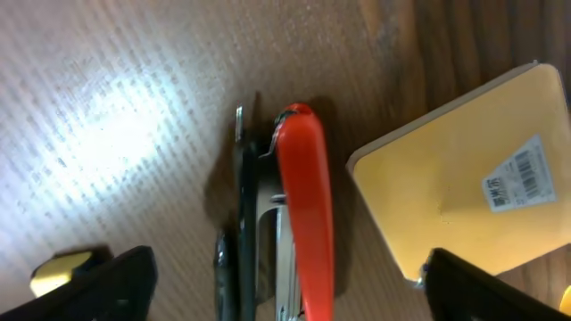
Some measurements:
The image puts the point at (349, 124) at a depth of 11 cm.
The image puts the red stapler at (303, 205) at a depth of 10 cm.
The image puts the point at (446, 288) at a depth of 8 cm.
